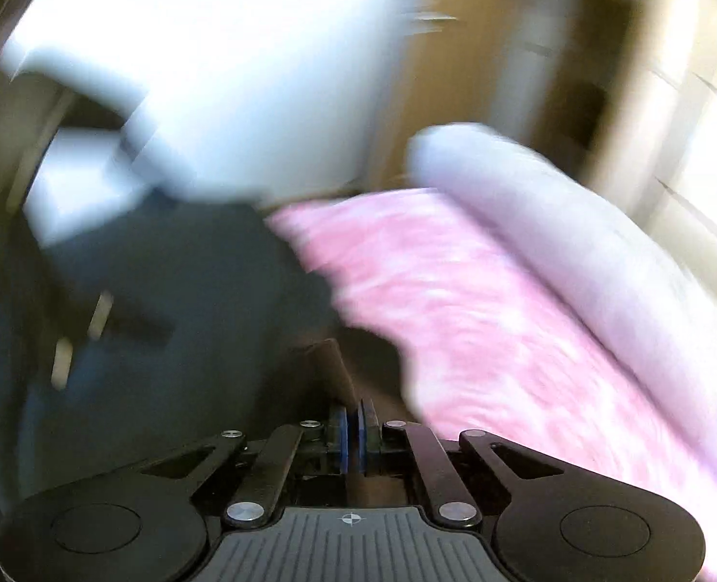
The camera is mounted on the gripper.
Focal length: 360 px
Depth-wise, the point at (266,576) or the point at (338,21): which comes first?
The point at (266,576).

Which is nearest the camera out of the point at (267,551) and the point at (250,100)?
The point at (267,551).

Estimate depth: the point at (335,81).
52.9 inches.

